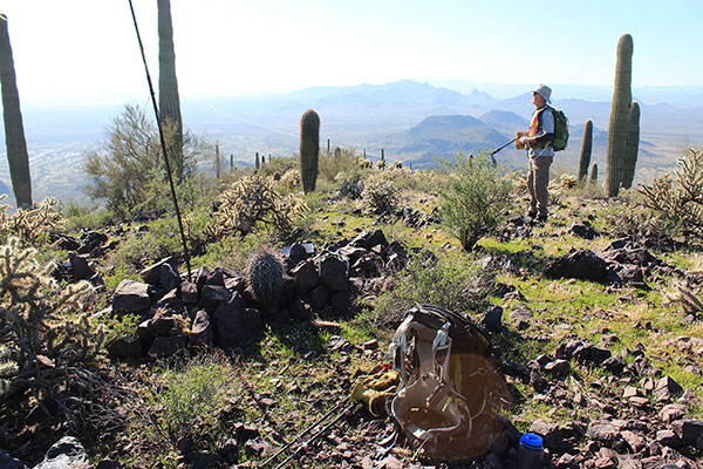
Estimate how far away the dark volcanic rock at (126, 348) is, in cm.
444.5
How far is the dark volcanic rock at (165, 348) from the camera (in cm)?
446.9
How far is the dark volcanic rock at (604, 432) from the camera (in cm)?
305.1
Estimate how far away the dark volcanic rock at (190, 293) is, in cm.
517.2
